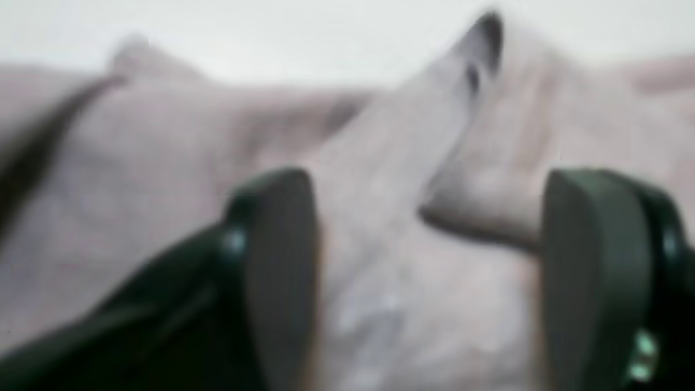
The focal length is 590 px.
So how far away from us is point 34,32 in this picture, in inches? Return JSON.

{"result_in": 7.1}

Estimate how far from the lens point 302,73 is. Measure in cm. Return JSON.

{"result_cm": 18.4}

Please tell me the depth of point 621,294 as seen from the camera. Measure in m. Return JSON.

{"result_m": 0.079}

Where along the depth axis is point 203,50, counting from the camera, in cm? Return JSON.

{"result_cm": 18.4}

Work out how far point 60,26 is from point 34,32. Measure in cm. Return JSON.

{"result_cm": 0.7}

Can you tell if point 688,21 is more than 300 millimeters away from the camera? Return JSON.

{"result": false}

